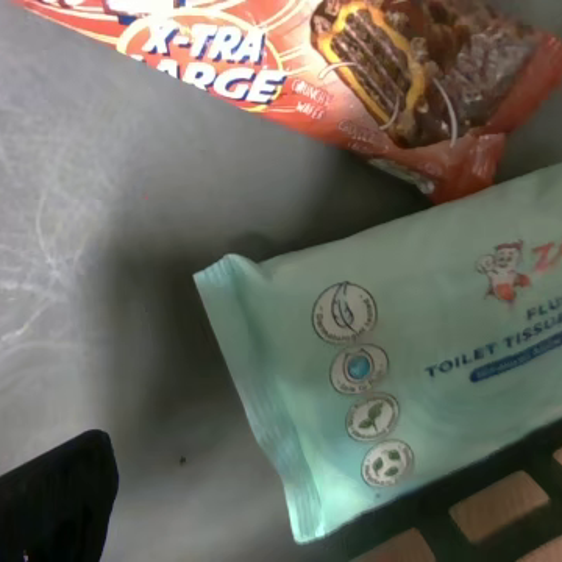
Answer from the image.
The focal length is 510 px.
Distance and direction, both horizontal and vertical, from the gripper's aim to the red Top chocolate bar (centimeters)? Answer in a sentence.
Lining up the fingers on the red Top chocolate bar means moving them 1.3 cm right and 6.3 cm up.
In this picture, how far from the camera is the red Top chocolate bar (centimeters)? Answer in a sentence.
Relative to the camera, the red Top chocolate bar sits at a depth of 11.3 cm.
